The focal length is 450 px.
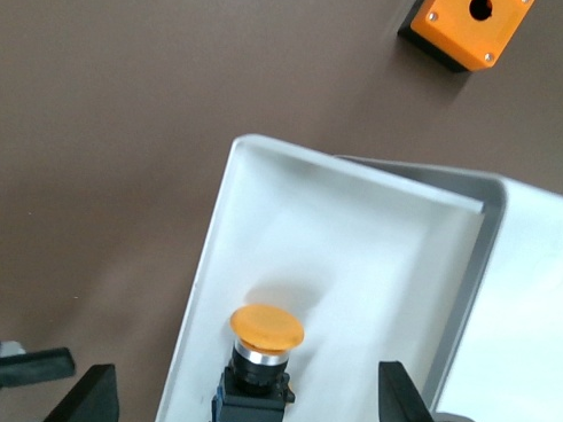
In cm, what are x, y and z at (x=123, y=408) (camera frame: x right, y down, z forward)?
(-16.9, 21.1, 47.0)

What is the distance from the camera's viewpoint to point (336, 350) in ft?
0.81

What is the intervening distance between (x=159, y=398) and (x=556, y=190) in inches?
19.37

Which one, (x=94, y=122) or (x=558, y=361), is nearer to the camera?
(x=558, y=361)

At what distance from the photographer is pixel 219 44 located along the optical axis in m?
0.42

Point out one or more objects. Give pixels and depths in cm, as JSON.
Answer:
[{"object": "button", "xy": [255, 385], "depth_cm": 21.7}, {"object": "drawer", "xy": [240, 231], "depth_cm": 22.2}]

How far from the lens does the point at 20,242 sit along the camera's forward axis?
42.5 centimetres

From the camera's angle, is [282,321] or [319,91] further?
[319,91]

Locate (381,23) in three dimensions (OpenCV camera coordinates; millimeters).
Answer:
(97, -183, 432)

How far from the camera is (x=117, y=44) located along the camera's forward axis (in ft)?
1.33

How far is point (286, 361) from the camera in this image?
0.22 meters

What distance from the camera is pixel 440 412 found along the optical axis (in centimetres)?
18.7

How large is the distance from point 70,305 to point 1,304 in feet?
0.22

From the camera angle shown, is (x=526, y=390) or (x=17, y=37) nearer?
(x=526, y=390)

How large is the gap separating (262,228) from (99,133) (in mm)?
266

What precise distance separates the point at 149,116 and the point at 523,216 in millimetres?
342

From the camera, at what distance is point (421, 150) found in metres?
0.46

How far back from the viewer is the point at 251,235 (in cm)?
22.4
